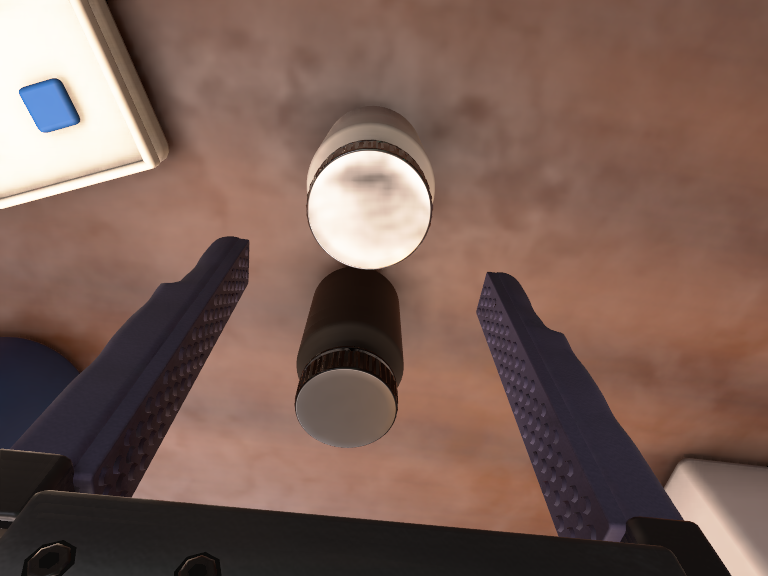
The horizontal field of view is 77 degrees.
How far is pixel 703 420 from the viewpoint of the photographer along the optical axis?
362 mm

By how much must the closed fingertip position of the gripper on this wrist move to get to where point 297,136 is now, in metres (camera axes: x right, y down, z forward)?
(-0.042, -0.081, 0.101)

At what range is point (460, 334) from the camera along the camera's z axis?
32.7cm

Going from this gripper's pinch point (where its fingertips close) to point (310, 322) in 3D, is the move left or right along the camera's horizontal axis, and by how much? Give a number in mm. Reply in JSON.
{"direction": "left", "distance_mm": 33}

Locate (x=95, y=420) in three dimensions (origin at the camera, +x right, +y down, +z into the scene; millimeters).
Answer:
(-48, 22, 81)

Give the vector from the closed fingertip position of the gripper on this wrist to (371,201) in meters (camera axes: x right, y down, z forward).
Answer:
(0.001, -0.028, 0.010)

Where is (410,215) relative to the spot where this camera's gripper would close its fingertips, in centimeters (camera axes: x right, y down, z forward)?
(1.6, -2.3, 1.3)

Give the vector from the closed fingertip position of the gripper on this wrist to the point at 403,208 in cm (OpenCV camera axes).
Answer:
(1.3, -2.6, 1.1)

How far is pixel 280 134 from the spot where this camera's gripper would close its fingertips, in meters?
0.139

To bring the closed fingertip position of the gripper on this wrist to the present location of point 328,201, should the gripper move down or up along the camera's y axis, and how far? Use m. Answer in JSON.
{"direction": "up", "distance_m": 0.028}

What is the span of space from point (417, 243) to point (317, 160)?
0.182 ft

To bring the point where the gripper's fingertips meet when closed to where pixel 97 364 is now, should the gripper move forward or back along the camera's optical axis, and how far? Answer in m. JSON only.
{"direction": "back", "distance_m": 0.074}

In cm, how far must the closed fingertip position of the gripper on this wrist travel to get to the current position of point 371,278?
12.0

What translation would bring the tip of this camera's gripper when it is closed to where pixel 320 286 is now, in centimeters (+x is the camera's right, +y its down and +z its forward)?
(-3.3, 0.3, 12.7)

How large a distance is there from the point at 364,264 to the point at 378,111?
0.090 meters

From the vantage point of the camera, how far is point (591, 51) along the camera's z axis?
25.1 centimetres

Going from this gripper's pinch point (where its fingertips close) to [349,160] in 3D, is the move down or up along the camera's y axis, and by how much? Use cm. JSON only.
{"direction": "up", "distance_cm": 4.2}

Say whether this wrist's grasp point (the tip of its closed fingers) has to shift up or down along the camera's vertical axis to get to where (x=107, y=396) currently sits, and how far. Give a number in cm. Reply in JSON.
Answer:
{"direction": "down", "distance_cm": 2.3}

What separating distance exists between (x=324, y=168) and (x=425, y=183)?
1.45 inches

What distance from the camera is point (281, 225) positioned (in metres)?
0.292
